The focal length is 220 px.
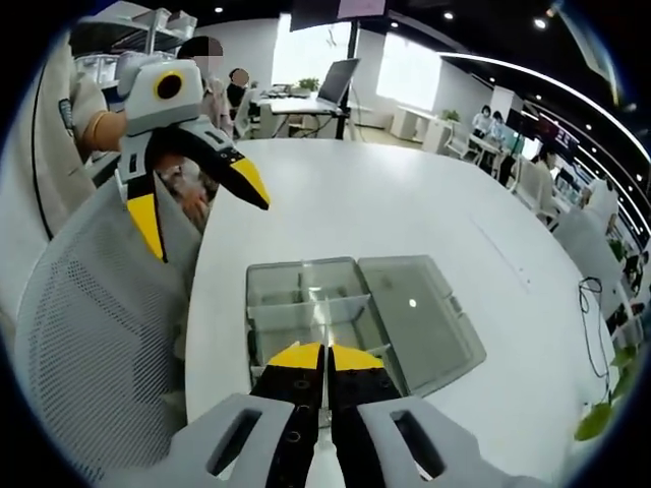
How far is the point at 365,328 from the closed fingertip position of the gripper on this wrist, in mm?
91

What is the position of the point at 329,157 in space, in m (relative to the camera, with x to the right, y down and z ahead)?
(0.008, -0.262, 0.577)

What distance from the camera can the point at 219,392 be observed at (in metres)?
0.15

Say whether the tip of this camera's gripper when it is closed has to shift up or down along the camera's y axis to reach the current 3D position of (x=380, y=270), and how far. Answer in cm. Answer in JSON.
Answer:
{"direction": "up", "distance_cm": 3.5}

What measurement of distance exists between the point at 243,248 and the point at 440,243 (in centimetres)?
32.9

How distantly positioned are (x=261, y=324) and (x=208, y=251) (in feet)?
0.51

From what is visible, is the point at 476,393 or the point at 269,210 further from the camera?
the point at 269,210

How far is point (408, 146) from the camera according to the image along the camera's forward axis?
358.9 cm

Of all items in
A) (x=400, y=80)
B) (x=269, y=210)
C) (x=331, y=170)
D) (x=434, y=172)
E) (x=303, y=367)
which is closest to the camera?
(x=303, y=367)

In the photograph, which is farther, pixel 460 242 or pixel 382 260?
pixel 460 242

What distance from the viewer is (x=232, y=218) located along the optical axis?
33.4 cm

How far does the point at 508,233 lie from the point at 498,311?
0.32m

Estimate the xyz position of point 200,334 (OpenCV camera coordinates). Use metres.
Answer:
(-0.134, 0.092, 0.189)

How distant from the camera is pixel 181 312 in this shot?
0.22 meters

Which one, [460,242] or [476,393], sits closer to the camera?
[476,393]

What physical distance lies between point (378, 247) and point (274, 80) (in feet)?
15.24

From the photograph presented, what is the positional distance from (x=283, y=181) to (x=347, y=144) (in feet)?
1.23

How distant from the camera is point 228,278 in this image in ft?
0.81

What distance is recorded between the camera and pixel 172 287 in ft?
0.72

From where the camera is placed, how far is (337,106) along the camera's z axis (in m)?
0.69

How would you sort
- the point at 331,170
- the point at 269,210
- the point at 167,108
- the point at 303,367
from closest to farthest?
the point at 303,367, the point at 167,108, the point at 269,210, the point at 331,170

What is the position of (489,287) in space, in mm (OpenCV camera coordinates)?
(276, 65, 283)

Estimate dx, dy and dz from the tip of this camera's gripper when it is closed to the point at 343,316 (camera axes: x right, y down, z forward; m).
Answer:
(0.013, 0.007, 0.085)

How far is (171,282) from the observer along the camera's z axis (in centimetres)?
22.0

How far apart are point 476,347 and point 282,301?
228mm

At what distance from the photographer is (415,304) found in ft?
0.72

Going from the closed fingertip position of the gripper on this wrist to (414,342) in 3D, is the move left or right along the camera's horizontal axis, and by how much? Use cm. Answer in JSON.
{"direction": "right", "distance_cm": 8.3}
